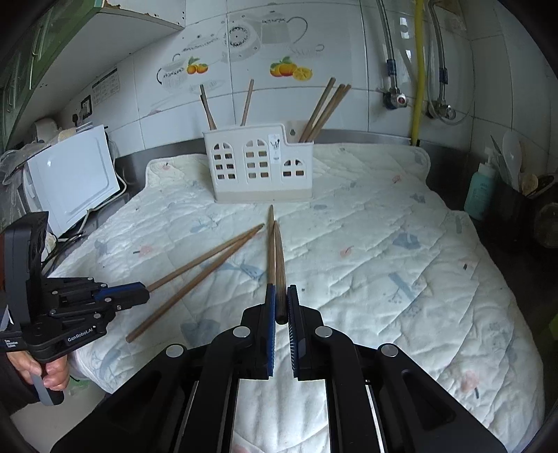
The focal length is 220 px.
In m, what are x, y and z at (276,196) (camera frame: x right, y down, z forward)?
(-0.004, -0.075, 0.386)

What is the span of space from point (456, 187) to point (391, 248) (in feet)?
1.38

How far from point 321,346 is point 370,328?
0.401ft

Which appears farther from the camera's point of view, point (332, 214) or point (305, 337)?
point (332, 214)

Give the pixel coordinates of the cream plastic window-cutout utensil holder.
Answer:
[258,167]

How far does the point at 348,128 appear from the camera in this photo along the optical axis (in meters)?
0.45

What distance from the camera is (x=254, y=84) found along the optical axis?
422 millimetres

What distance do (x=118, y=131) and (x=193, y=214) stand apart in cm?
53.8

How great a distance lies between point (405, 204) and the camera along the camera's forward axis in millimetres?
355

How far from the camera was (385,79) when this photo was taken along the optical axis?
0.36 m

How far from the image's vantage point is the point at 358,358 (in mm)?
65

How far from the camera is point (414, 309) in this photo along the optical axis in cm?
17.5

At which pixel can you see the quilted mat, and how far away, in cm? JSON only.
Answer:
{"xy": [384, 265], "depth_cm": 23.1}

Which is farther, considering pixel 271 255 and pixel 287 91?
pixel 287 91

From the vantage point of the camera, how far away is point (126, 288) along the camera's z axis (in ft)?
0.58

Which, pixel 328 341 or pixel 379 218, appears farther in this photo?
pixel 379 218

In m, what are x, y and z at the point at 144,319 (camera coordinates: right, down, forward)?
(-0.144, 0.088, 0.187)

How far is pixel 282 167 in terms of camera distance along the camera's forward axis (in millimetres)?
356

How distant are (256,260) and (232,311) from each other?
78 millimetres
